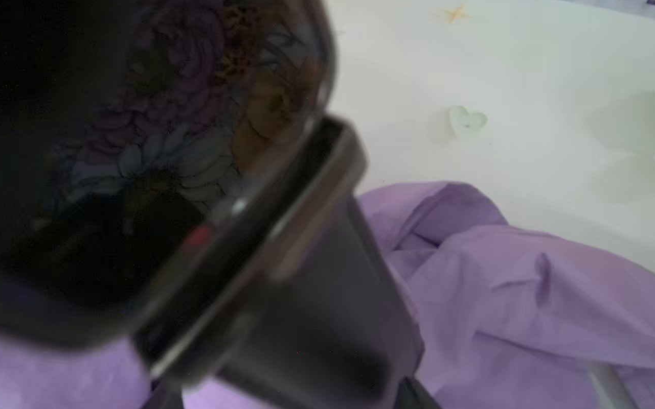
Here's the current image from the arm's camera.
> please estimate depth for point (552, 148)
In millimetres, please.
Approx. 329 mm.
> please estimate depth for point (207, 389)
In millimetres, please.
Approx. 153 mm.
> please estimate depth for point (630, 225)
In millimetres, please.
Approx. 296 mm.
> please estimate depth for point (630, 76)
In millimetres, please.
Approx. 347 mm.
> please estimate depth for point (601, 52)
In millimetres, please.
Approx. 361 mm.
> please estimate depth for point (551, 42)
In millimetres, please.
Approx. 373 mm.
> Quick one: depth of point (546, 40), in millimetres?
Approx. 375 mm.
